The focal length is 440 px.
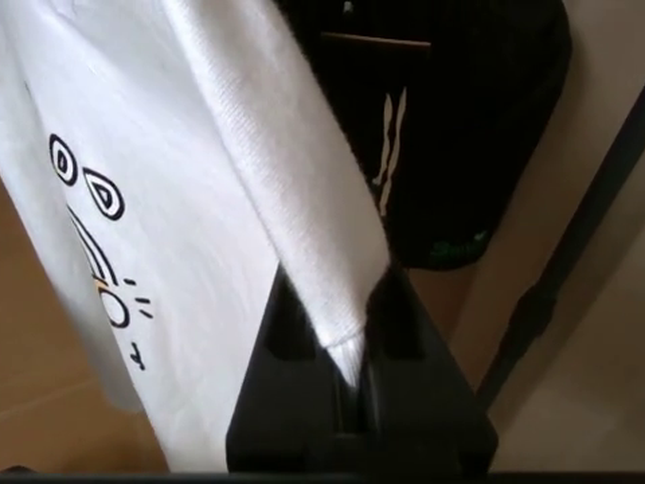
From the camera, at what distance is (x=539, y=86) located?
1.567 feet

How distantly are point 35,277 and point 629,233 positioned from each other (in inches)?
63.08

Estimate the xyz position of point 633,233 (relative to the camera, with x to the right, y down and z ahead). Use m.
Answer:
(0.423, -0.012, 0.604)

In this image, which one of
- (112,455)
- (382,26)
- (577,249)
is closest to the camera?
(577,249)

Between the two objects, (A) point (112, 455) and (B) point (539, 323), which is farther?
(A) point (112, 455)

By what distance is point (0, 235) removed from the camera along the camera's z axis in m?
1.519

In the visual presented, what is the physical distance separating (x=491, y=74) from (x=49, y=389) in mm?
1286

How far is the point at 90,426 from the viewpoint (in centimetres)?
107.3

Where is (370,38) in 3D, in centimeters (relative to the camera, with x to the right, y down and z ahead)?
(5.5, -23.7, 50.4)

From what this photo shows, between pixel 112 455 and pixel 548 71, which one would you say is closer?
pixel 548 71

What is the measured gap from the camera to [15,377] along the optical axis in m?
1.147

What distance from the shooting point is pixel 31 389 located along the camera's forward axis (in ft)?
3.698

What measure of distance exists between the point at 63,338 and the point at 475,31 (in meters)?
1.323

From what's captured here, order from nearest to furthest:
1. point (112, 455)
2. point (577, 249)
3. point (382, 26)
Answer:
point (577, 249), point (382, 26), point (112, 455)

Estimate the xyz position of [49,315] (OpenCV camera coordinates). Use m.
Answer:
(-0.862, 0.231, 1.301)

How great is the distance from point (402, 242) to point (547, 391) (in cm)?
50.1

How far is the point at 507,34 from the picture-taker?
1.481ft

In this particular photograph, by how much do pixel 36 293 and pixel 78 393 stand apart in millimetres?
427

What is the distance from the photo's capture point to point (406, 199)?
594 mm

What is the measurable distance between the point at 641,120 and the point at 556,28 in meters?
0.212

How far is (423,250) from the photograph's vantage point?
2.200 feet

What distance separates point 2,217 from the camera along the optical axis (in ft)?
5.226
